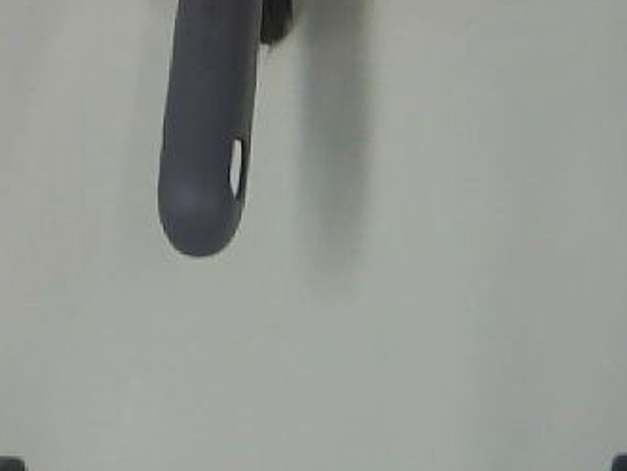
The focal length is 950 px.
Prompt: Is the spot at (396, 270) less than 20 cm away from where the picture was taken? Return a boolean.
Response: false

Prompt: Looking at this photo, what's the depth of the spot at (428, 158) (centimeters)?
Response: approx. 44.9 cm

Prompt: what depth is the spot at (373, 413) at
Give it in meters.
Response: approx. 0.426 m

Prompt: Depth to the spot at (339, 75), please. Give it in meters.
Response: approx. 0.460 m

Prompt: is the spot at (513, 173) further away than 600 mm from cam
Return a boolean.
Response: false

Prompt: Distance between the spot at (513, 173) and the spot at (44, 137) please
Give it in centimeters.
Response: approx. 22.5 cm

